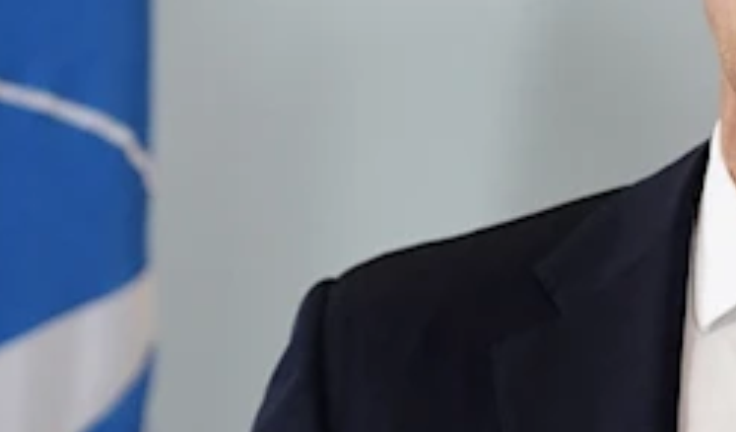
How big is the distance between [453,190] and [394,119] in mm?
94

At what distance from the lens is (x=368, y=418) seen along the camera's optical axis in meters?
3.79

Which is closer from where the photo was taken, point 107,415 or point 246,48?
point 107,415

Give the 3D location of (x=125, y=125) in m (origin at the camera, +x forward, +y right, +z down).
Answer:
(4.42, -0.20, -0.08)

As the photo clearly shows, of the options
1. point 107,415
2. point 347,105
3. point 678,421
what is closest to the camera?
point 678,421

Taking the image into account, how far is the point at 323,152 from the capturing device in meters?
5.22

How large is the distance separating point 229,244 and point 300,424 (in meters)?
1.46

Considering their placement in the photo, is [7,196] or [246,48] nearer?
[7,196]

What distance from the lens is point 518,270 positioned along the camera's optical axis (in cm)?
397

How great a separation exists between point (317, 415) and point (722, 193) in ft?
1.12

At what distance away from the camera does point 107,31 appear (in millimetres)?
4413

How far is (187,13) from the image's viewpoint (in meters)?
5.24

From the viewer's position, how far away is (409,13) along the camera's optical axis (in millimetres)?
5182

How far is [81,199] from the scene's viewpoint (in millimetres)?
4366

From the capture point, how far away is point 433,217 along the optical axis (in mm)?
5221

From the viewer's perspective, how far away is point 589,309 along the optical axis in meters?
3.87

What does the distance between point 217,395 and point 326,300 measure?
1325 mm

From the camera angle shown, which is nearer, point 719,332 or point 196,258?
point 719,332

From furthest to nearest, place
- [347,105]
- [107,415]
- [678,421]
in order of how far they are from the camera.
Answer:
[347,105] > [107,415] > [678,421]

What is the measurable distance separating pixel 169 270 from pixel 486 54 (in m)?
0.39

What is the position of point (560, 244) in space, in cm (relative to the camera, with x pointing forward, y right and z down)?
(401, 15, 2)

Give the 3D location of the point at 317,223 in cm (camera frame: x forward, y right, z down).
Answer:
(523, -5, 1)

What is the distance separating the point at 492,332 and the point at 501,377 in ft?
0.24
